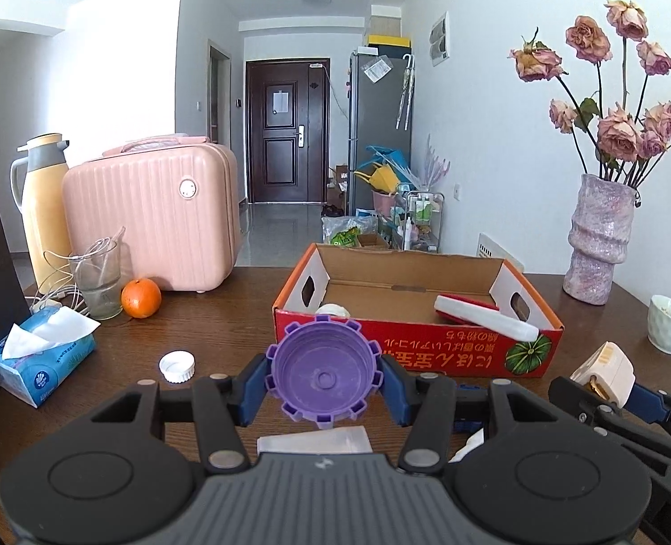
depth at the point at [277, 107]: 422.4 cm.
the point at [73, 123] vs the point at [608, 237] depth delta: 168.4 cm.
range to the point at [185, 72]: 229.1 cm.
estimated depth of the point at [510, 371]: 33.6 cm.
the point at [149, 334] distance from viewpoint: 39.9 cm.
depth of the point at [234, 184]: 53.3 cm.
3D distance between the point at [608, 237] and the point at [149, 334]: 75.7 cm.
